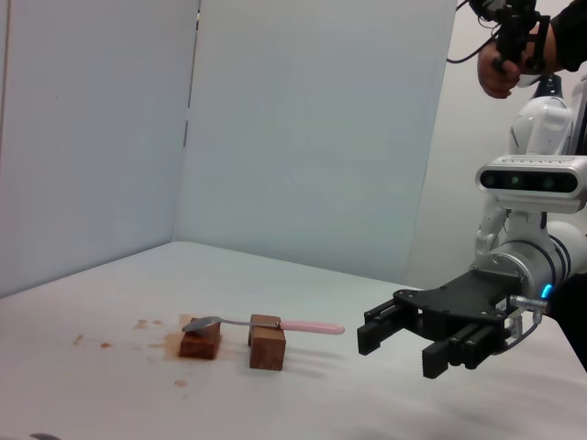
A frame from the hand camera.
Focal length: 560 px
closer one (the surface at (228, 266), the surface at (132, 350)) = the surface at (132, 350)
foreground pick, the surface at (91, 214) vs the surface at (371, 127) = the surface at (91, 214)
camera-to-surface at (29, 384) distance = 42.4 centimetres
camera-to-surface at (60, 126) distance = 63.5 centimetres
